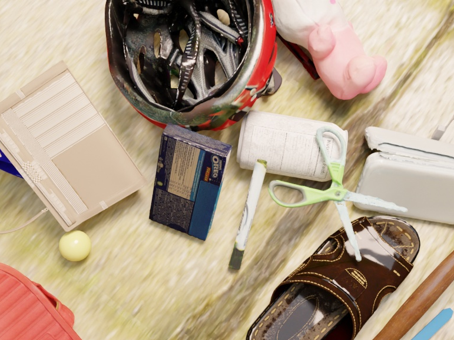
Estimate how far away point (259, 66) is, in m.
0.775
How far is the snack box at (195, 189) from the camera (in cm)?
66.6
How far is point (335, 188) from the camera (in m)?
0.649
